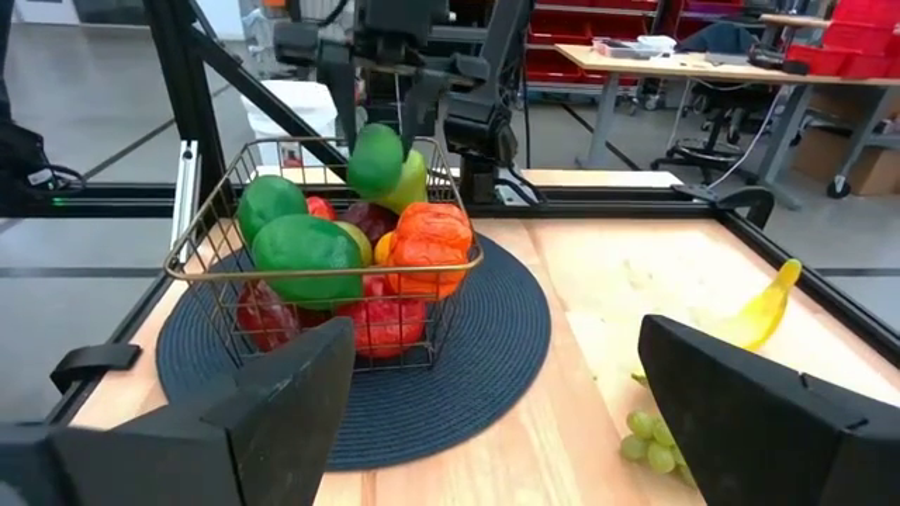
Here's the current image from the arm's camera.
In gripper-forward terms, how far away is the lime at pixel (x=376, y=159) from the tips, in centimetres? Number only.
29.7
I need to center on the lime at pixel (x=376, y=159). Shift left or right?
left
